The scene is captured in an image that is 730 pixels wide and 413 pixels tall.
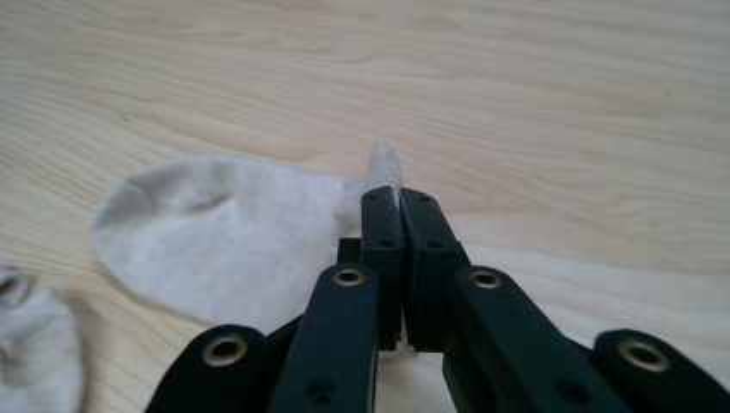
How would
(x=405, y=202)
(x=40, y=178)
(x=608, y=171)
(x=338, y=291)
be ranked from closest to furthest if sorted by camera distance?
(x=338, y=291) < (x=405, y=202) < (x=608, y=171) < (x=40, y=178)

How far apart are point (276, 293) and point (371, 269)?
87 mm

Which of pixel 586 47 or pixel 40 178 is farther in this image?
pixel 586 47

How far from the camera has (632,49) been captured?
9.97 inches

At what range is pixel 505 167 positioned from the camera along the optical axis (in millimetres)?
193

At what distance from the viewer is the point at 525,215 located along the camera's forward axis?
174mm

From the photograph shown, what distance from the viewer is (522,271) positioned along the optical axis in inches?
6.17

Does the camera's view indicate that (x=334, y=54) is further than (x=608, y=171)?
Yes

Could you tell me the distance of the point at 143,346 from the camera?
0.481 feet

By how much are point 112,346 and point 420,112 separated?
19.0 cm

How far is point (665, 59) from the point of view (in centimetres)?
24.4

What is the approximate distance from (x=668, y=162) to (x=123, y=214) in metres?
0.26

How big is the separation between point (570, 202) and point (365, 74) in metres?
0.15

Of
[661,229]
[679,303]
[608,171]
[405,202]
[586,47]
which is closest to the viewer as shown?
[405,202]

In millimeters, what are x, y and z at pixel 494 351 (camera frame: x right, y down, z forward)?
(19, 22, 55)

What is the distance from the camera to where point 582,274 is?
0.15 meters

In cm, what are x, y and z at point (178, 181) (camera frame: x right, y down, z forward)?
(-8.9, -1.2, 17.8)

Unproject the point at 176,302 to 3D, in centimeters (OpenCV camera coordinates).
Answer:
(-7.8, 4.0, 15.4)

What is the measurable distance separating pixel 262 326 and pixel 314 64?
192 millimetres

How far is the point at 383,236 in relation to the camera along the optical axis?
0.08 meters

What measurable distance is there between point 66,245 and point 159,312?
0.226 feet

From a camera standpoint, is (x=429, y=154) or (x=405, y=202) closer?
(x=405, y=202)

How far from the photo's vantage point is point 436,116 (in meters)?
0.22
